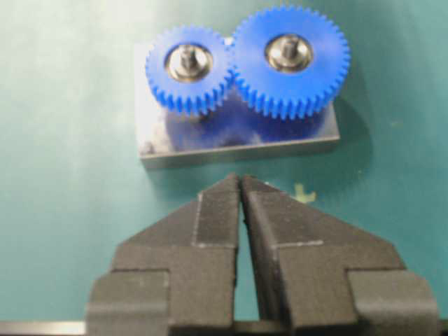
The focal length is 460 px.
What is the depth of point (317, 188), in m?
0.343
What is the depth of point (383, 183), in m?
0.344
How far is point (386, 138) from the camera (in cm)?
35.8
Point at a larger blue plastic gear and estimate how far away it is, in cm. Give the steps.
Location: (291, 96)
Endpoints: (234, 66), (349, 58)
Apparent size = √((349 − 234)² + (66 − 58)²) = 115 px
Physical size ≈ 7.9 cm
Distance from the camera = focal length × physical size ÷ apparent size = 460 × 7.9 ÷ 115 = 31.6 cm
